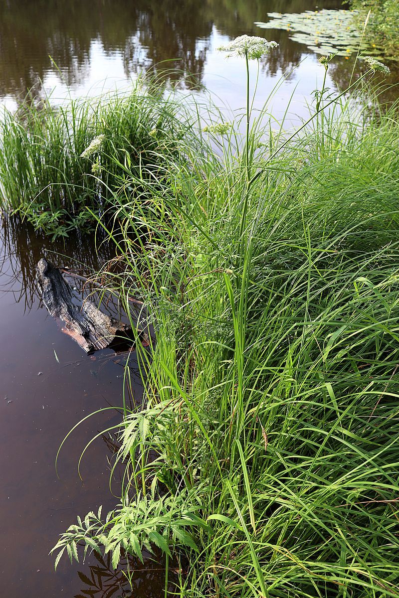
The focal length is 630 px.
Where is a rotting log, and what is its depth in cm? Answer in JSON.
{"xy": [81, 314], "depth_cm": 233.2}
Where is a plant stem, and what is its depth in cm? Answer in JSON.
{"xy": [248, 116], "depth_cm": 144.4}
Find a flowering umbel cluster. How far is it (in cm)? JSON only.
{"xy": [248, 47], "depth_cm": 139.3}
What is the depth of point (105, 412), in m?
1.967
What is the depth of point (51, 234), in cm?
285.6
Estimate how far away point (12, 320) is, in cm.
235.1
